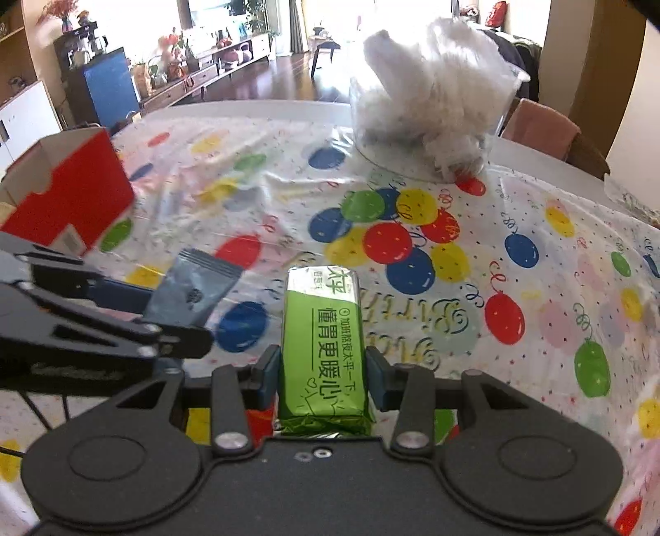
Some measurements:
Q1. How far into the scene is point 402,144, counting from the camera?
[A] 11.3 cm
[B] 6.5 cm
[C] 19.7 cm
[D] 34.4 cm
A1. [D]

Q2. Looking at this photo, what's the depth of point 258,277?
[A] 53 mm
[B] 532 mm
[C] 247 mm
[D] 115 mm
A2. [C]

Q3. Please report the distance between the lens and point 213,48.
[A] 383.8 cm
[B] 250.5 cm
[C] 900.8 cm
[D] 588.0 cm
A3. [B]

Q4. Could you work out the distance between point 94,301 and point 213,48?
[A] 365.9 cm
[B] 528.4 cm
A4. [A]

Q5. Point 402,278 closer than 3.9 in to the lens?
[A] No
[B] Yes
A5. [A]

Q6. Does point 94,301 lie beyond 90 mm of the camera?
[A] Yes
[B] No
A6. [A]

